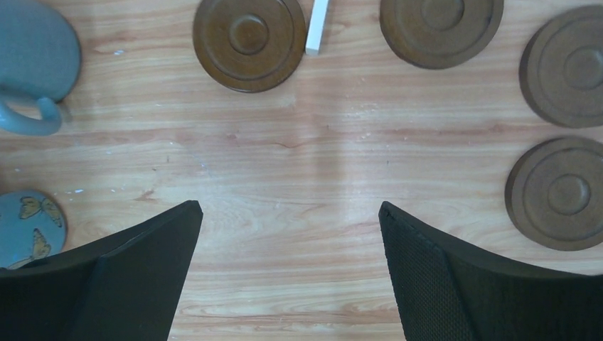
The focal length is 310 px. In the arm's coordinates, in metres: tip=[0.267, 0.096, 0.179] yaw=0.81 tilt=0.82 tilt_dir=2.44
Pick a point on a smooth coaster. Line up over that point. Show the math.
Smooth coaster: pixel (249, 32)
Going straight down, the gripper lands at: (303, 181)
Error right in the image ≈ -0.051 m
Error up in the image ≈ 0.145 m
Image right, in the arm's axes = (cos(yaw), sin(yaw)) = (cos(0.81), sin(0.81)) = (0.689, 0.724)
Image up, in the arm's axes = (-sin(yaw), cos(yaw)) = (-0.724, 0.689)
Move = error right · image right + error up · image up = -0.051 · (0.689, 0.724) + 0.145 · (-0.724, 0.689) = (-0.140, 0.063) m
Goal = tip + move = (0.267, 0.096) + (-0.140, 0.063) = (0.127, 0.159) m
Distance to move = √((-0.140)² + 0.063²) = 0.154 m
Lined up already (within 0.02 m)? 0.154 ≥ 0.02, so no
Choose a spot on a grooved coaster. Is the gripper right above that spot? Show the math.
Grooved coaster: pixel (438, 31)
Going straight down, the gripper lands at: (303, 181)
Error right in the image ≈ 0.127 m
Error up in the image ≈ 0.143 m
Image right, in the arm's axes = (cos(yaw), sin(yaw)) = (cos(0.81), sin(0.81)) = (0.689, 0.724)
Image up, in the arm's axes = (-sin(yaw), cos(yaw)) = (-0.724, 0.689)
Move = error right · image right + error up · image up = 0.127 · (0.689, 0.724) + 0.143 · (-0.724, 0.689) = (-0.016, 0.190) m
Goal = tip + move = (0.267, 0.096) + (-0.016, 0.190) = (0.251, 0.286) m
Distance to move = √((-0.016)² + 0.190²) = 0.191 m
Lined up (within 0.02 m)? 0.191 ≥ 0.02, so no
